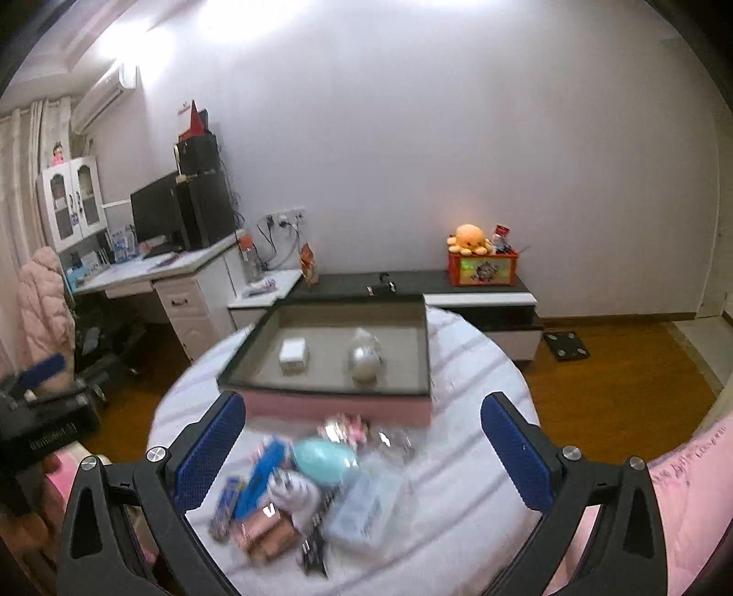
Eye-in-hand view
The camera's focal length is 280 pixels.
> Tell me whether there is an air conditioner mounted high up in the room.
Yes, a white air conditioner is mounted high on the left side of the room.
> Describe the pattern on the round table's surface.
It is white with soft grey diagonal streaks, like marble.
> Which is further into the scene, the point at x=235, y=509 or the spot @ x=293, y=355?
The spot @ x=293, y=355
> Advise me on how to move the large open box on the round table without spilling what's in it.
Hold it by opposite sides and keep it level, so the items inside don't slide or tip out.
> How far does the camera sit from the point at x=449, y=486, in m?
0.238 metres
